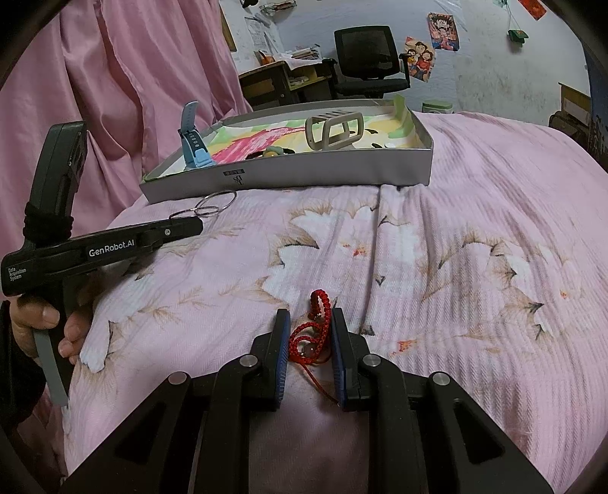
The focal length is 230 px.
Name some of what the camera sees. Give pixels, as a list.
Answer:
- hoops [213, 203]
- bunched red cord bracelet [314, 331]

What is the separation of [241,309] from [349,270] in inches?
2.44

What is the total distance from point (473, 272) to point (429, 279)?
0.025 meters

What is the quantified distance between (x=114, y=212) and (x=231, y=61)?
853mm

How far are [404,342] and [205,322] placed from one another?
99 mm

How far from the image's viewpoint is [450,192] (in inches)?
6.27

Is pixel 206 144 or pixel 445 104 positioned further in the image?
pixel 445 104

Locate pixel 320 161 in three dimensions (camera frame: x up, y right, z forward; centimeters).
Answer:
(7.9, 1.2, 18.3)

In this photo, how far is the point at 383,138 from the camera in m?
0.261

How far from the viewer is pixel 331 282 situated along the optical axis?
124 mm

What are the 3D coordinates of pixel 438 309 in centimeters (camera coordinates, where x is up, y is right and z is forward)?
(-2.5, 6.2, 9.6)

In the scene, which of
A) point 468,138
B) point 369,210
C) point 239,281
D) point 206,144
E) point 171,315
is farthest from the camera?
point 206,144

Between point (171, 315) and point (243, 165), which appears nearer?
point (171, 315)

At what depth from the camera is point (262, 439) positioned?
6.6cm

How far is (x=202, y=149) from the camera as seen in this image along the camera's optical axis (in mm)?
249

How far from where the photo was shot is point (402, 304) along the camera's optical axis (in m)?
0.107

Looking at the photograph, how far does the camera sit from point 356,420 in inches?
2.80

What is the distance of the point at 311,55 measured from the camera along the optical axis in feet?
4.018
